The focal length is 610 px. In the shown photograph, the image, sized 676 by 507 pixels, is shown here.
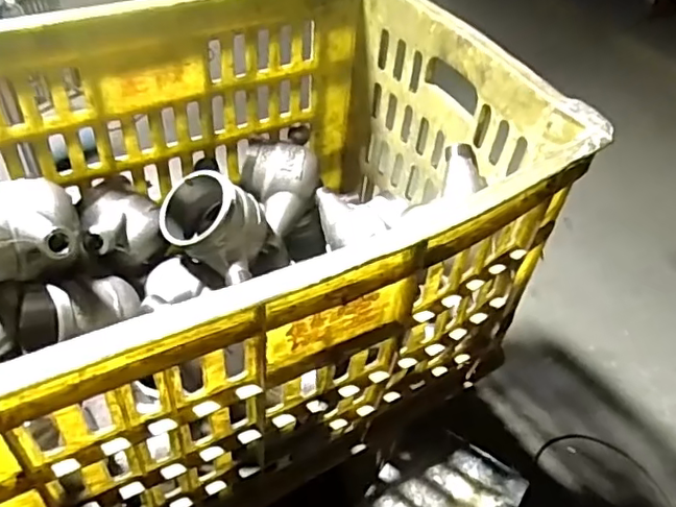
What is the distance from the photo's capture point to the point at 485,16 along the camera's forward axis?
2033 mm

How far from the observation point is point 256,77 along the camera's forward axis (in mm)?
651

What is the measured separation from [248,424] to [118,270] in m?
0.224

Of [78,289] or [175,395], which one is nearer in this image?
[175,395]

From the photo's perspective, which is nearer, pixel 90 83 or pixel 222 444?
pixel 222 444

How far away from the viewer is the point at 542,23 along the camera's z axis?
1.900 meters

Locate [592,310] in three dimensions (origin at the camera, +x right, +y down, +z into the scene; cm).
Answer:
(49.0, 10.9, 116.7)

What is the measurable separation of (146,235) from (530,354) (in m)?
0.667

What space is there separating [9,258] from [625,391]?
911 mm

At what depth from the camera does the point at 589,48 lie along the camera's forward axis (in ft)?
5.583

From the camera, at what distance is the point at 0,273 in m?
0.489

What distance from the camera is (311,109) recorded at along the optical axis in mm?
713

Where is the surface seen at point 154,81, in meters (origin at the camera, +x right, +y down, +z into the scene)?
(-0.176, -0.165, 0.595)

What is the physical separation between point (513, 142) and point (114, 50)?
1.200ft

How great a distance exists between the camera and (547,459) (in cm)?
90.5

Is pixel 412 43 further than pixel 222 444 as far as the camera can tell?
Yes

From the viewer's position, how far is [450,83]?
1.938 feet

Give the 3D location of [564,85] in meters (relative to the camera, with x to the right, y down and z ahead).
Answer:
(0.610, -0.453, 1.628)

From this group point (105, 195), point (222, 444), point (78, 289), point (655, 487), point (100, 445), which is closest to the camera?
point (100, 445)

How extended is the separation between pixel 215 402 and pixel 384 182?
42.5cm

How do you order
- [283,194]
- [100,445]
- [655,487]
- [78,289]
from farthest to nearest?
1. [655,487]
2. [283,194]
3. [78,289]
4. [100,445]

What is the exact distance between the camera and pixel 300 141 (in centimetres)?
70.7

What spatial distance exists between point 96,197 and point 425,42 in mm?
353
